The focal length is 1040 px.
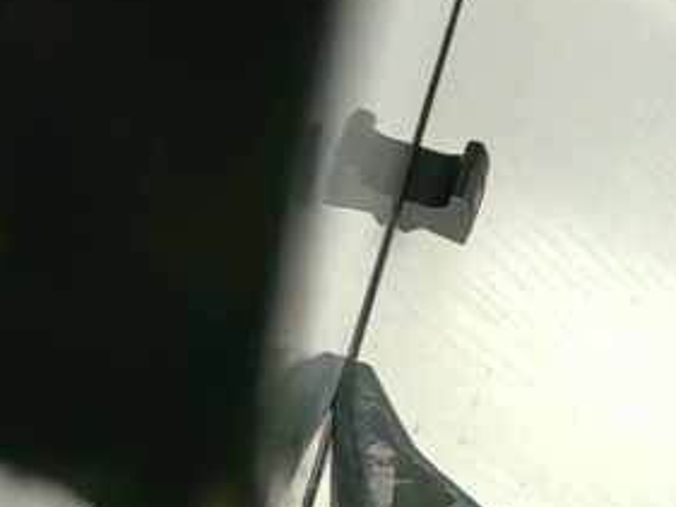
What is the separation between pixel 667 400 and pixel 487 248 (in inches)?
3.14

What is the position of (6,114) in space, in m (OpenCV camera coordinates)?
(-0.060, -0.025, 0.182)

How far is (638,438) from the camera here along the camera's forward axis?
28.9cm

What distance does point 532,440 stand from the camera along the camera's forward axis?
264 mm

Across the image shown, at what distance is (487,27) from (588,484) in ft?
0.396

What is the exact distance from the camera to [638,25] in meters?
0.301

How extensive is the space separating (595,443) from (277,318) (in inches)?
4.20

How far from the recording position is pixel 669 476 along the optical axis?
29.6 cm

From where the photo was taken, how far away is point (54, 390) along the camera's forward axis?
18.6 cm

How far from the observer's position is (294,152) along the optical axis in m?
0.219

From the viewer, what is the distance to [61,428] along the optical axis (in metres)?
0.186

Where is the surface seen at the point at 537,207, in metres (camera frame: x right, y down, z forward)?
(0.051, -0.012, 0.270)

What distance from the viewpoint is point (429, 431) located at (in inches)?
9.55

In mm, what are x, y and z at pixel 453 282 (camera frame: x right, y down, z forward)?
(27, 7, 251)

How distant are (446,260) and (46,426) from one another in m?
0.105

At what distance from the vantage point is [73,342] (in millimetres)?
188
